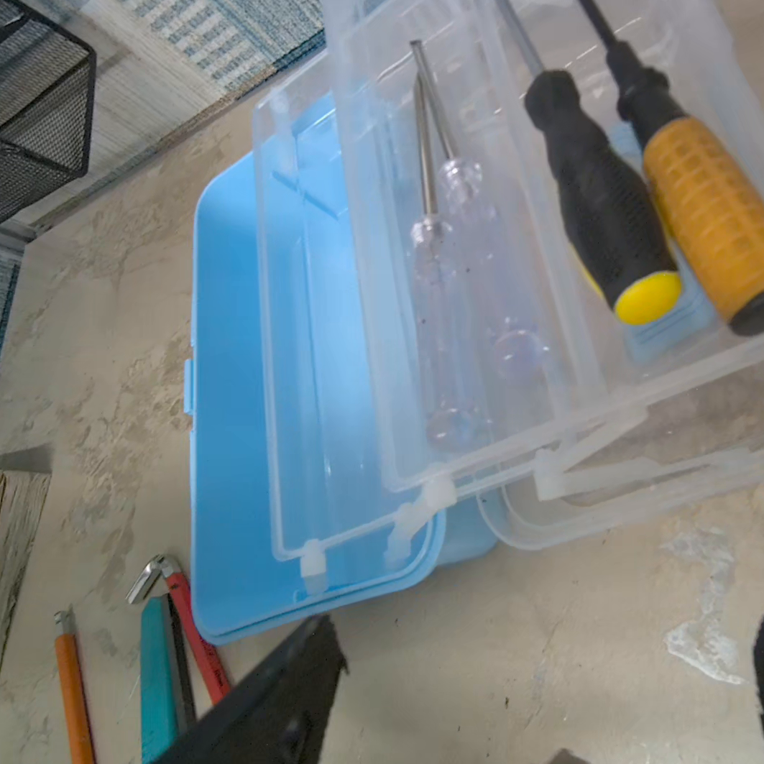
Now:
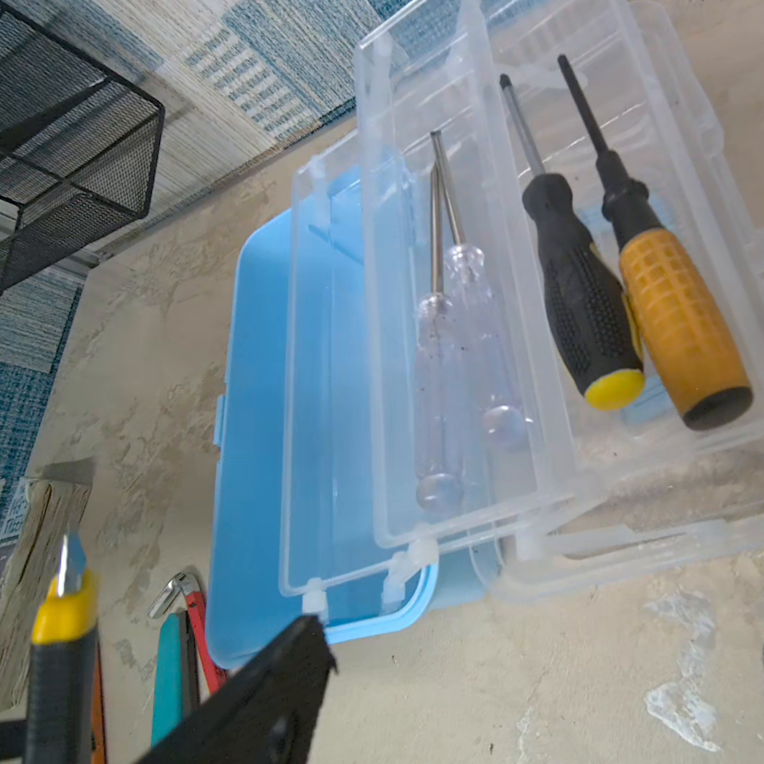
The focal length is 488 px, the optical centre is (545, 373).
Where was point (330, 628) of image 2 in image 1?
[331, 592]
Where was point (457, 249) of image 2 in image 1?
[451, 164]
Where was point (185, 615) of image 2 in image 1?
[168, 598]
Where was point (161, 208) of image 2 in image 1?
[102, 172]
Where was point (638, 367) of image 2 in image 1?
[675, 270]
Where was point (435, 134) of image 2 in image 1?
[416, 44]
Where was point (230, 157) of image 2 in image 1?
[175, 110]
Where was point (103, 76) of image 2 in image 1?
[20, 13]
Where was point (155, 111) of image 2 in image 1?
[85, 55]
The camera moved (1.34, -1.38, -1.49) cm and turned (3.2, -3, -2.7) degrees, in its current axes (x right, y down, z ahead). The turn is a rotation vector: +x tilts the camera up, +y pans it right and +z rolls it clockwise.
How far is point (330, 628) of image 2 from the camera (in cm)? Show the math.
In image 1: (331, 592)
Lens distortion: small, but non-square pixels can throw off triangulation
Depth ≈ 22.2 cm
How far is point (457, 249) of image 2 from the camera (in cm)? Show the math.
In image 1: (451, 164)
Lens distortion: small, but non-square pixels can throw off triangulation
Depth ≈ 18.4 cm
